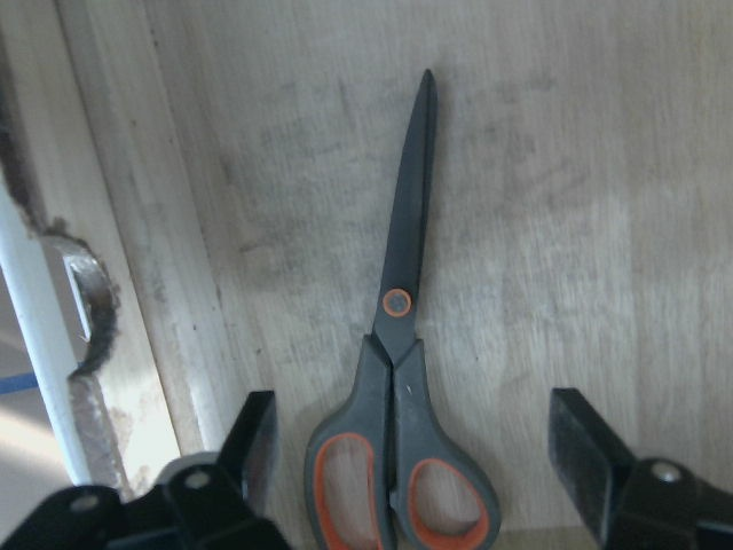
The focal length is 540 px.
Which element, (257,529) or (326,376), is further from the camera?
(326,376)

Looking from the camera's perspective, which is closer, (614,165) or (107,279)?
(107,279)

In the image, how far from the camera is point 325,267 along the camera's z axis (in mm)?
200

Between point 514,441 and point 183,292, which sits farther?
point 514,441

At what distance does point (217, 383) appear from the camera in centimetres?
19.6

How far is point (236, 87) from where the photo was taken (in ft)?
0.62

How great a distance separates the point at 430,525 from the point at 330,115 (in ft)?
0.54

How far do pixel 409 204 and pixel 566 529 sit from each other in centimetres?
14.4

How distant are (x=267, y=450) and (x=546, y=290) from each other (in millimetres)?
114

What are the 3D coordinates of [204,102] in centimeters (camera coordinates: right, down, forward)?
(-6.1, -6.1, 19.1)

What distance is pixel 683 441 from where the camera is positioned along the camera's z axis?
0.20m

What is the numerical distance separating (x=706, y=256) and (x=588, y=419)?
9.6 cm

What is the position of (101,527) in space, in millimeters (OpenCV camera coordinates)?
(-45, 42, 87)

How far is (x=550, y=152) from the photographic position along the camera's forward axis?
0.597 ft

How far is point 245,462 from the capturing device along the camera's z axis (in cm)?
11.1

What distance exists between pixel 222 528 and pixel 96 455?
0.276 ft

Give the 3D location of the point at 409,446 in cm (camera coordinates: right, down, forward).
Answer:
(1.3, 6.6, 20.3)

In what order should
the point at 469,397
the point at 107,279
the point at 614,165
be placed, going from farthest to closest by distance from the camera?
the point at 469,397 → the point at 614,165 → the point at 107,279

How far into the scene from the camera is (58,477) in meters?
0.33

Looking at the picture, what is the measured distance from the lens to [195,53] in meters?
0.19

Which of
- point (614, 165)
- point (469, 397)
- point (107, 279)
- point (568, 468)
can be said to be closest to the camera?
point (568, 468)

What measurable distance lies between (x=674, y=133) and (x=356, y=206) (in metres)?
0.11

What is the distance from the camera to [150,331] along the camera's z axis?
6.76 inches
